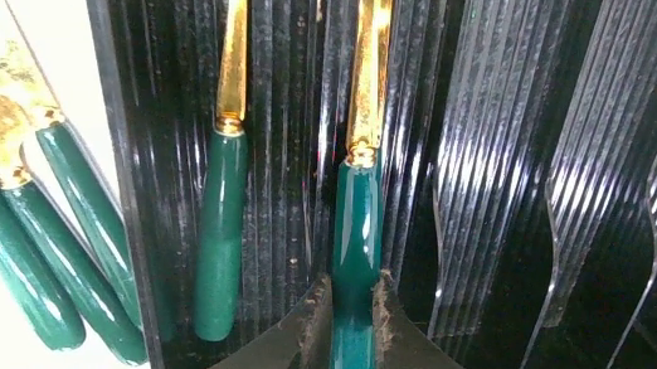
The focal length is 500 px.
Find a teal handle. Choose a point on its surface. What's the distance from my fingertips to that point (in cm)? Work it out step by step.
Where the fingertips would meet: pixel (352, 281), depth ≈ 14.9 cm
Teal handle: pixel (223, 203), depth ≈ 14.8 cm
Ahead = object depth - fingertip depth = 14.8 - 14.9 = -0.1 cm
Right of the fingertips ≈ -3.9 cm
Down from the fingertips ≈ -2.3 cm
Distance = sqrt(ahead^2 + right^2 + down^2) = sqrt((-0.1)^2 + (-3.9)^2 + (-2.3)^2) = 4.5 cm
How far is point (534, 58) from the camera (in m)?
0.160
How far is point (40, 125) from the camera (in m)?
0.141
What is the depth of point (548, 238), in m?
0.196
